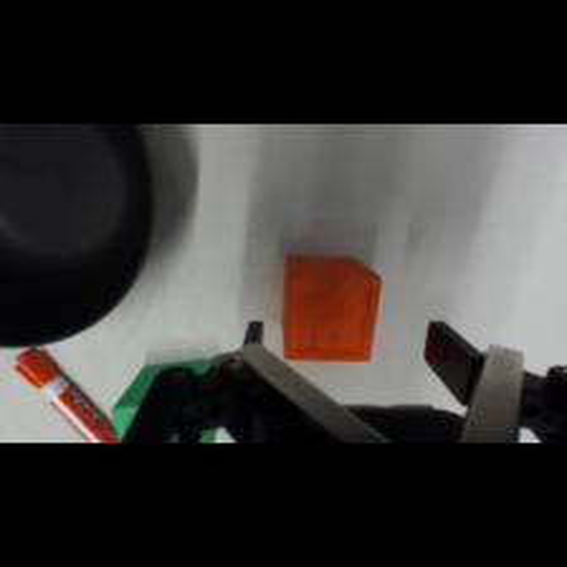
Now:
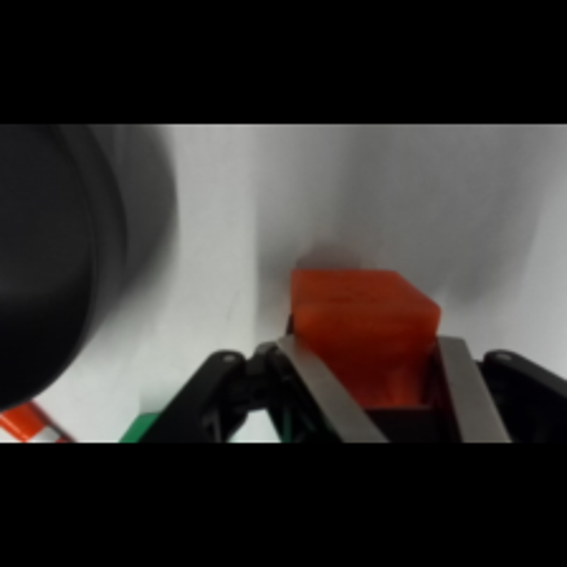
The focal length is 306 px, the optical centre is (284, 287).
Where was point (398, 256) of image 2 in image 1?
[367, 244]
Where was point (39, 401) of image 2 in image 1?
[53, 353]
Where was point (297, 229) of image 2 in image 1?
[292, 216]
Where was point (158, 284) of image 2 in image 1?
[174, 254]
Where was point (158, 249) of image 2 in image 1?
[177, 225]
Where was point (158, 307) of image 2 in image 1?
[172, 273]
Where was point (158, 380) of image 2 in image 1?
[165, 337]
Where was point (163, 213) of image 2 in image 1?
[184, 196]
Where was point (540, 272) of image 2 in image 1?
[467, 262]
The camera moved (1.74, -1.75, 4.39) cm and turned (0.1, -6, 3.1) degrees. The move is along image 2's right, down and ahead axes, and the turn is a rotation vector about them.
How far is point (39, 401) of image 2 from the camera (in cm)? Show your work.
Match in image 1: (53, 353)
Lens distortion: small
Without the rotation = (53, 353) rotated by (-0.1, 6, -3.1) degrees = (103, 360)
Disparity in x = 103 - 39 = 64 px
Pixels from centre = 103 - 284 = -181 px
Depth = (focal length · move right - pixels from centre · move ahead) / disparity = (306 · 1.74 - (-181) · 4.39) / 64 = (532.44 - (-794.59)) / 64 = 1327.03 / 64 = 20.7 cm
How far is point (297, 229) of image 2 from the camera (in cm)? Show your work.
Match in image 1: (292, 216)
Lens distortion: small
Without the rotation = (292, 216) rotated by (-0.1, 6, -3.1) degrees = (320, 215)
Disparity in x = 320 - 297 = 23 px
Pixels from centre = 320 - 284 = 36 px
Depth = (focal length · move right - pixels from centre · move ahead) / disparity = (306 · 1.74 - 36 · 4.39) / 23 = (532.44 - 158.04) / 23 = 374.4 / 23 = 16.3 cm
